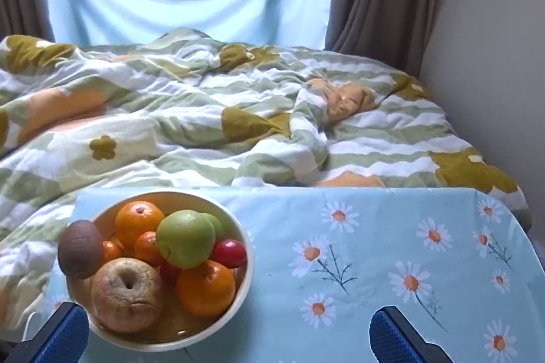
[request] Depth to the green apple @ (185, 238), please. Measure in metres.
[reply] Approximately 0.293 metres.
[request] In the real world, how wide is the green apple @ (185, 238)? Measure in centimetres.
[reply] Approximately 5.4 centimetres.
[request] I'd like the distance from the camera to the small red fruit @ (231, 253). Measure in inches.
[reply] Approximately 13.1 inches.
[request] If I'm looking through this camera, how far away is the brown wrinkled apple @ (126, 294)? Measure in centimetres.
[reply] Approximately 27.4 centimetres.
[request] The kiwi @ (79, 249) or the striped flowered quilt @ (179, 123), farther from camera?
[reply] The striped flowered quilt.
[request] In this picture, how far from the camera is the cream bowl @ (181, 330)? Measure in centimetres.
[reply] Approximately 31.3 centimetres.
